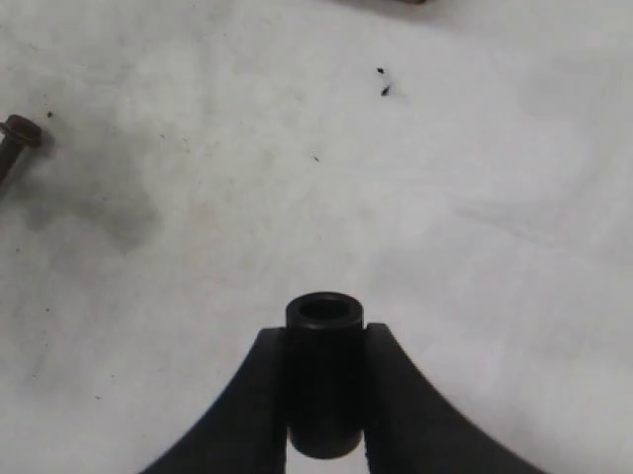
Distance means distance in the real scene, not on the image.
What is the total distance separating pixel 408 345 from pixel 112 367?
13.5cm

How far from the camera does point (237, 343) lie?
0.22 metres

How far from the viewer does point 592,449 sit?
203 mm

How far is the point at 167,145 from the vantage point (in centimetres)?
22.2

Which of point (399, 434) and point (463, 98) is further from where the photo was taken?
point (463, 98)

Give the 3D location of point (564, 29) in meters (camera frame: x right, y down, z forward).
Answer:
(0.102, -0.078, 0.205)

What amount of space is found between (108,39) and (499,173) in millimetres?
185

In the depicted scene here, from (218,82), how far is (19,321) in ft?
0.47

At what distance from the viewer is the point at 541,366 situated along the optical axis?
0.675 ft

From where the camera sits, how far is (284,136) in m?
0.22

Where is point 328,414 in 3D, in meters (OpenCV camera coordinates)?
(0.002, 0.043, 0.107)

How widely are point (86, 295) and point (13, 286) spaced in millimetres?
36

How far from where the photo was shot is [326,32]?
0.705 feet

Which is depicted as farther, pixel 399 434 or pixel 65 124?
pixel 65 124

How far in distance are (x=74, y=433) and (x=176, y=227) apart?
106 mm

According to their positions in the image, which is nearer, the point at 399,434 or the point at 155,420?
the point at 399,434

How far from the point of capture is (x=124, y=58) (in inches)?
8.82

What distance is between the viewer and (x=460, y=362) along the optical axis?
0.21 m

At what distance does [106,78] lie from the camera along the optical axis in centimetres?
22.5

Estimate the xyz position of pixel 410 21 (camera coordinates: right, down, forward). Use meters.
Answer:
(0.039, -0.084, 0.211)

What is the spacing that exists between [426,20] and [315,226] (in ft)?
0.33
